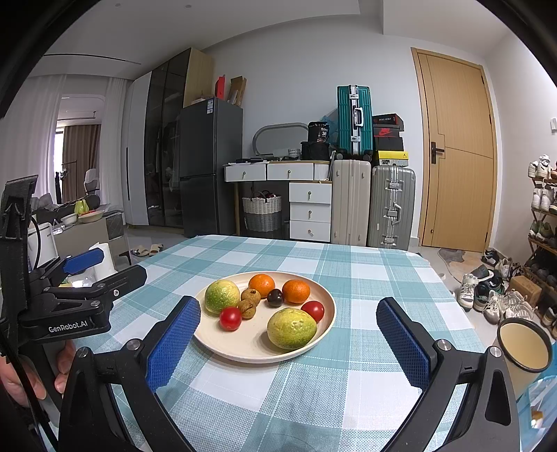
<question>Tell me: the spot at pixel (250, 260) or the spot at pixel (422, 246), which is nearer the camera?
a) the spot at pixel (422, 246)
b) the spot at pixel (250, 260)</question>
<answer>b)</answer>
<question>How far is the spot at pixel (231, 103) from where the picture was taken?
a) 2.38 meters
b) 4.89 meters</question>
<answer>a)</answer>
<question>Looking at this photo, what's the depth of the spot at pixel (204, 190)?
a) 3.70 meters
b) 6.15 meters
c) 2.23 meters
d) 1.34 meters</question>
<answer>c)</answer>
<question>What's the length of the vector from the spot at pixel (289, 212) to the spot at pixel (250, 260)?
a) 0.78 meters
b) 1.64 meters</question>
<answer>b)</answer>
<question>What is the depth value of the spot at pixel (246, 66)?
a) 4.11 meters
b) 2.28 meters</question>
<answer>b)</answer>
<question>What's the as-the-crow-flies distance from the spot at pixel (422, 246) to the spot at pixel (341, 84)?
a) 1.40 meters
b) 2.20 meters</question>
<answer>b)</answer>
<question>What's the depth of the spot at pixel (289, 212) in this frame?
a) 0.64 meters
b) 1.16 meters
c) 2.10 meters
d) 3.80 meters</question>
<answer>c)</answer>
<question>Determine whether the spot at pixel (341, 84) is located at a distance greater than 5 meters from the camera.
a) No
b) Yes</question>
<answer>a)</answer>
